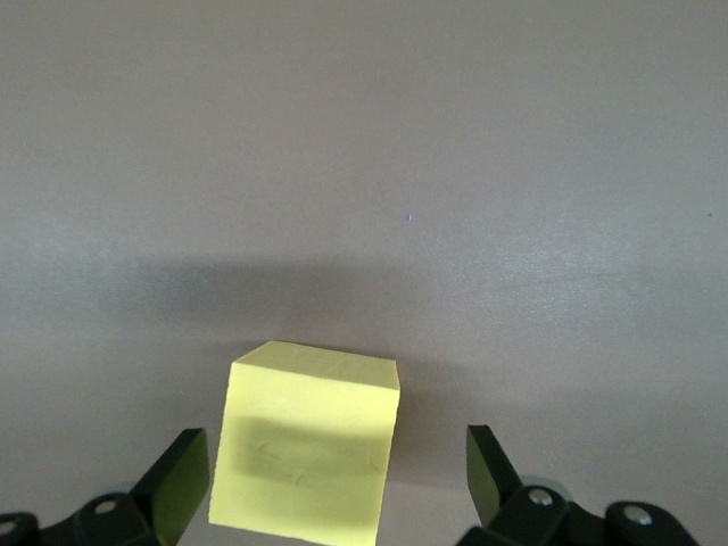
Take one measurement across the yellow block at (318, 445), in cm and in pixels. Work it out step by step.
Actual size ≈ 6.1 cm
Opposite edges: (222, 430), (388, 457)
Size in the image = sqrt((388 - 222)^2 + (457 - 430)^2) = 168 px
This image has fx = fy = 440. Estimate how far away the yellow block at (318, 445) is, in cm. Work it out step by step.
Distance from the camera = focal length * actual size / size in the image = 440 * 6.1 / 168 = 16.0 cm
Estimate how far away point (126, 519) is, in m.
0.098
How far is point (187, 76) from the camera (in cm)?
22.5
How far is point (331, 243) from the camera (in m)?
0.220
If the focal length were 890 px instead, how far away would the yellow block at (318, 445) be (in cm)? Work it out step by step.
Distance from the camera = focal length * actual size / size in the image = 890 * 6.1 / 168 = 32.3 cm
